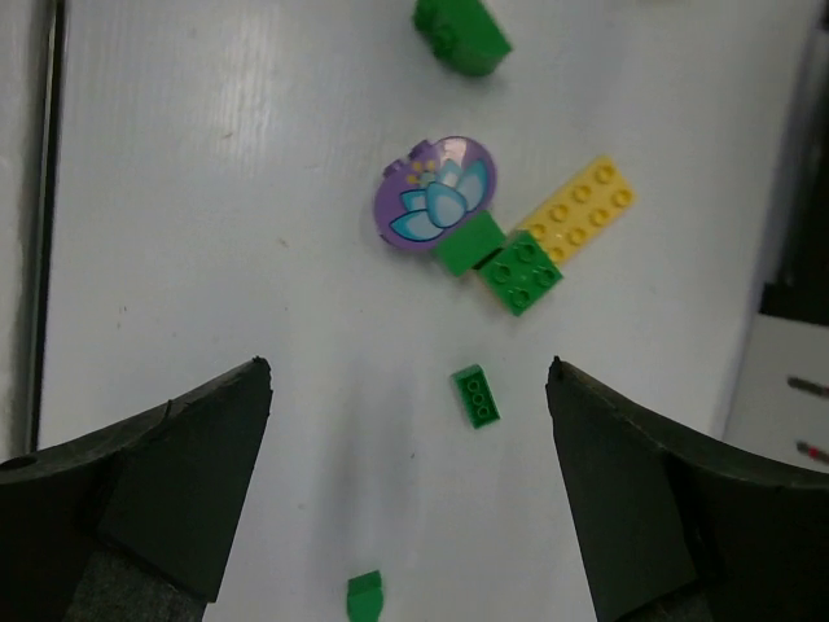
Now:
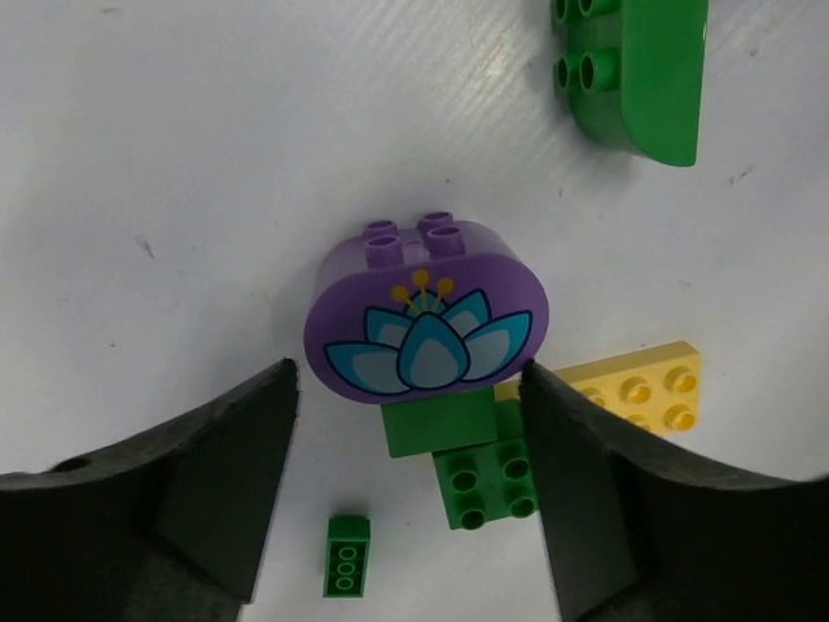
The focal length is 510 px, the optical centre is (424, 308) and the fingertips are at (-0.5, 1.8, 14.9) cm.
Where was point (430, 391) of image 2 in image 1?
[454, 226]
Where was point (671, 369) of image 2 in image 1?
[594, 170]
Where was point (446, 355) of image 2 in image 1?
[451, 201]
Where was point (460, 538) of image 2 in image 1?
[530, 336]
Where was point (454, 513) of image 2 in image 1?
[509, 301]
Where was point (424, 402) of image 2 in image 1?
[454, 235]
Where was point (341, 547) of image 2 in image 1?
[467, 382]
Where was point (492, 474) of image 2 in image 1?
[517, 265]
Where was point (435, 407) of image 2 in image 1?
[461, 235]
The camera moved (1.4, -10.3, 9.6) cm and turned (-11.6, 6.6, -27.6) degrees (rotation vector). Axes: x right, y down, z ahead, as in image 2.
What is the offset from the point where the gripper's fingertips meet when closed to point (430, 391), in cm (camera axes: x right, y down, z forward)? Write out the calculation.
In image 1: (454, 226)
Lens distortion: small
Without the rotation = (454, 226) rotated by (11.6, -6.6, 27.6) degrees = (459, 130)
Disparity in y = 130 - 391 = -261 px
Pixels from centre = 130 - 308 = -178 px
Depth = (focal length × move down - pixels from centre × move ahead) / disparity = (510 × (-10.3) - (-178) × 9.6) / (-261) = (-5253 - (-1708.8)) / (-261) = -3544.2 / (-261) = 13.6 cm
Right of the camera = (x - centre x) × depth / focal length = (430 - 424) × 13.6 / 510 = 0.2 cm
Down from the camera = (y - centre y) × depth / focal length = (391 - 308) × 13.6 / 510 = 2.2 cm
From the fingertips = (right, down, depth) - fingertips = (0.2, 2.2, 13.6) - (-0.5, 1.8, 14.9) = (0.7, 0.4, -1.3) cm
Between the fingers? yes
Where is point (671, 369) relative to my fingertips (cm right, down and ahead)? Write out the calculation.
In image 1: (594, 170)
Lens distortion: small
Without the rotation = (594, 170) rotated by (11.6, -6.6, 27.6) degrees = (610, 149)
Disparity in y = 149 - 369 = -220 px
Pixels from centre = 149 - 308 = -159 px
Depth = (focal length × move down - pixels from centre × move ahead) / disparity = (510 × (-10.3) - (-159) × 9.6) / (-220) = (-5253 - (-1526.4)) / (-220) = -3726.6 / (-220) = 16.9 cm
Right of the camera = (x - centre x) × depth / focal length = (671 - 424) × 16.9 / 510 = 8.2 cm
Down from the camera = (y - centre y) × depth / focal length = (369 - 308) × 16.9 / 510 = 2.0 cm
From the fingertips = (right, down, depth) - fingertips = (8.2, 2.0, 16.9) - (-0.5, 1.8, 14.9) = (8.7, 0.2, 2.0) cm
Between the fingers? no
